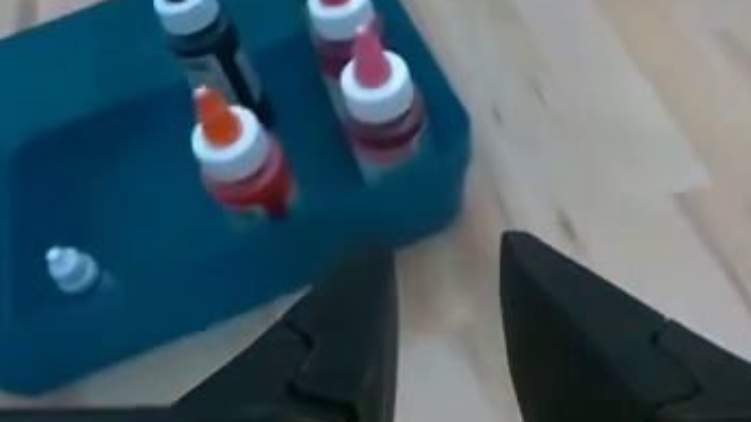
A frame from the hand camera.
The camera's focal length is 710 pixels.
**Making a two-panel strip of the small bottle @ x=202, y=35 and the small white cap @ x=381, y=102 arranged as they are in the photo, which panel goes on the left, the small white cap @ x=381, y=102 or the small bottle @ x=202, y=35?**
The small bottle

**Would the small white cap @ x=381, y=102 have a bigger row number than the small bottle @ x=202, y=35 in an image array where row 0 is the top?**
Yes

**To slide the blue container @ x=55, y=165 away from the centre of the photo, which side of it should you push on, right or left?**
Right

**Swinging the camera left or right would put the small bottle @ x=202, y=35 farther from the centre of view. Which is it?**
Right

